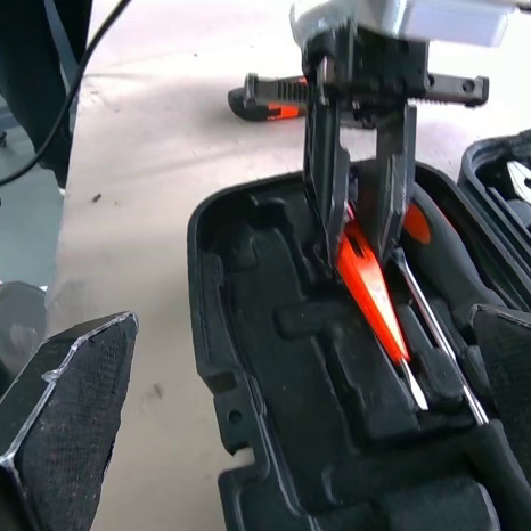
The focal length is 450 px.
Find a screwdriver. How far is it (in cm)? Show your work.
Pixel: (358, 267)
Edges: (343, 237), (426, 404)
Apparent size = √((426 - 343)² + (404 - 237)²) = 186 px
Physical size ≈ 8.0 cm
Depth = focal length · physical size / apparent size = 450 · 8.0 / 186 = 19.4 cm
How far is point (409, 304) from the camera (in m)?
0.198
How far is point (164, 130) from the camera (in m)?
0.315
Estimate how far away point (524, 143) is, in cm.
24.3
